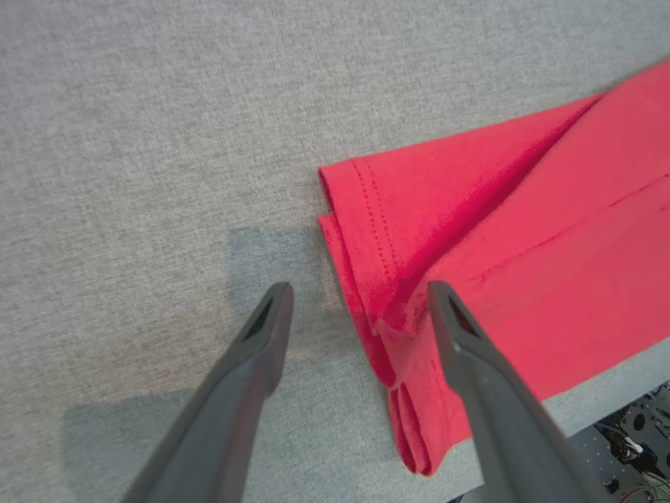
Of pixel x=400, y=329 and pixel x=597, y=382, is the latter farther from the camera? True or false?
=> true
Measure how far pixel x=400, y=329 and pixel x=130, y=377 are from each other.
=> 9.8 cm
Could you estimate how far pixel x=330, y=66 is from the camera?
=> 13.6 cm
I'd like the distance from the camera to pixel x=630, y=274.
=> 16.6 cm
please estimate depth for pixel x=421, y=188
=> 13.7 cm
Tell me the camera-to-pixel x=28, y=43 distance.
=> 12.1 cm
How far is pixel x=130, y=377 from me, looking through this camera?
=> 12.9 cm
